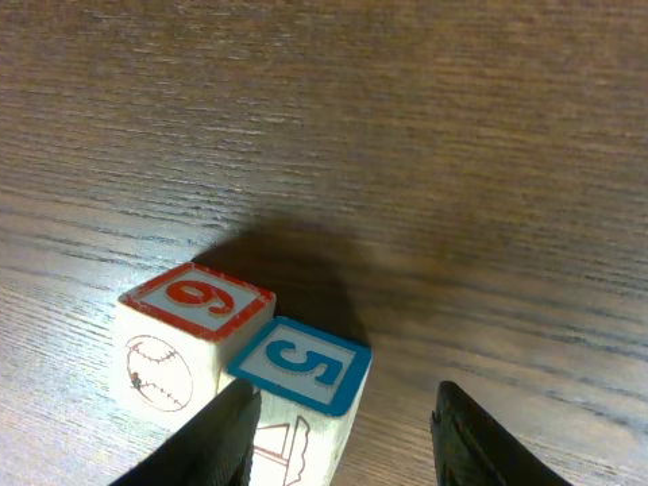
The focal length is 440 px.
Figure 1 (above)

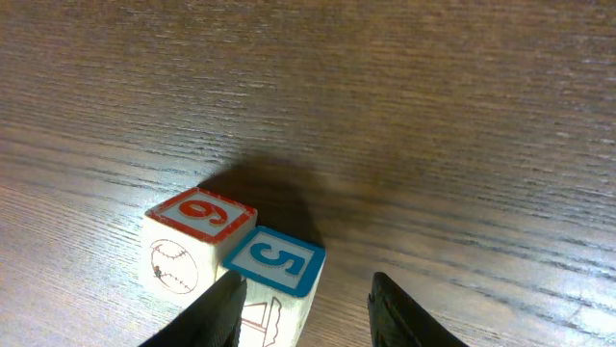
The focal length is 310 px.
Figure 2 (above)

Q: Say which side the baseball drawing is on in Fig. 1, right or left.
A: left
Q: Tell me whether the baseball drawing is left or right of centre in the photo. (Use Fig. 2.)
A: left
